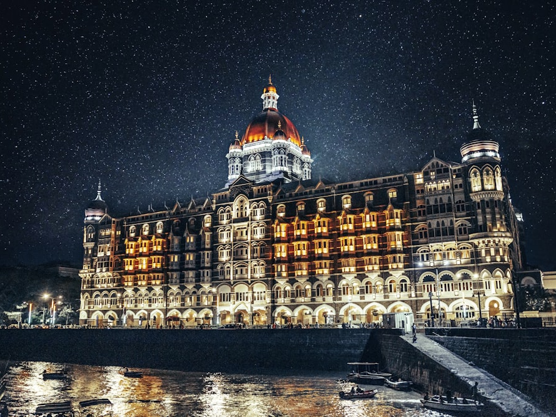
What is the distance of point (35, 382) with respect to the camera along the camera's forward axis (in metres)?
62.7

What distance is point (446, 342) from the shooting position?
5098cm

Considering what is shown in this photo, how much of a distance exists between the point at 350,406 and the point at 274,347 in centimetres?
2813

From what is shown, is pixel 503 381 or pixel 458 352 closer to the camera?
pixel 503 381

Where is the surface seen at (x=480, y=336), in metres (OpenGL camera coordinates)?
(17.95, -11.31, -45.82)

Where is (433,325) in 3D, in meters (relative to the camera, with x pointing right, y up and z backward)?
(18.68, -14.10, -62.43)

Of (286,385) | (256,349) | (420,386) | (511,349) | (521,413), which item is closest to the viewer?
(521,413)

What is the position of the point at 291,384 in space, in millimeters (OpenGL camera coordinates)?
(1450, -19270, -57196)

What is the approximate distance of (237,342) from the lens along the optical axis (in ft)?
243

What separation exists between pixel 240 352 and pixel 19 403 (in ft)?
101

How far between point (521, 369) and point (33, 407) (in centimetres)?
4109

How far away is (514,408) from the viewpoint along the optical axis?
34739 mm

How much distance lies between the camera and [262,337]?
72634 mm

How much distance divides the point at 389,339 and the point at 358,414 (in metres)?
18.4

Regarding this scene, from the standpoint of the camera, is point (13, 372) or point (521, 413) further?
point (13, 372)

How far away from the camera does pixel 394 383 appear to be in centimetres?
5026

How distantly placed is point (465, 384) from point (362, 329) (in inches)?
1065

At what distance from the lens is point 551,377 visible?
115 feet

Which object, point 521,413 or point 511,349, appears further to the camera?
point 511,349

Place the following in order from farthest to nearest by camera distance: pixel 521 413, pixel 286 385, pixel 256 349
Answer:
pixel 256 349, pixel 286 385, pixel 521 413

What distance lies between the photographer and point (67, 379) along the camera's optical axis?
65854 millimetres

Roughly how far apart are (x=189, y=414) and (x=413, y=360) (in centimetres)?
2160

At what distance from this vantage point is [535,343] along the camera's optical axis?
37331 mm
